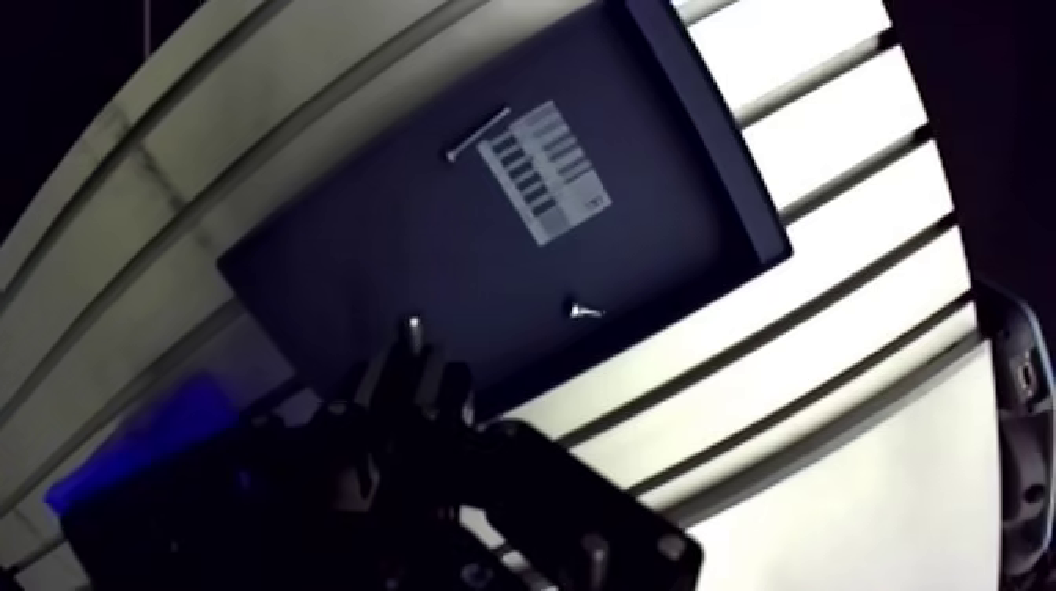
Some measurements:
<question>What's the white label's width?</question>
<answer>3.6 centimetres</answer>
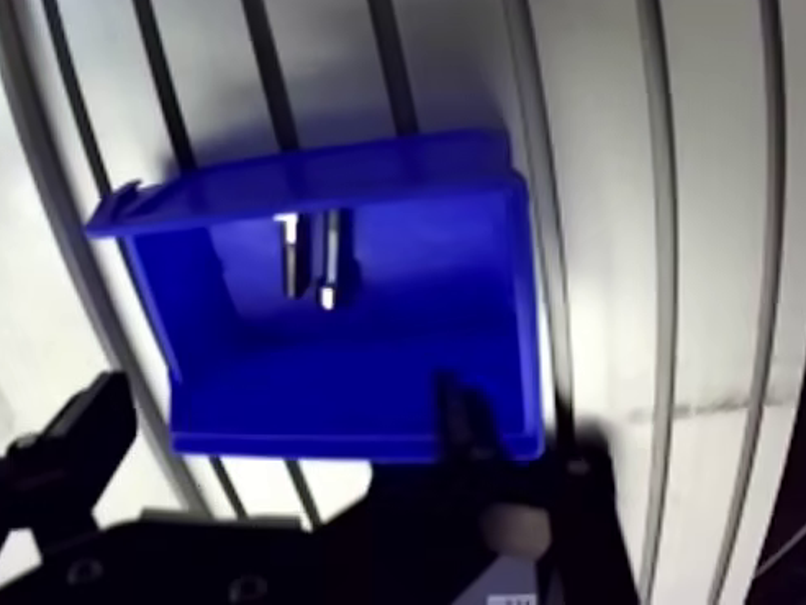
<question>What's the blue bin's width?</question>
<answer>11.5 centimetres</answer>
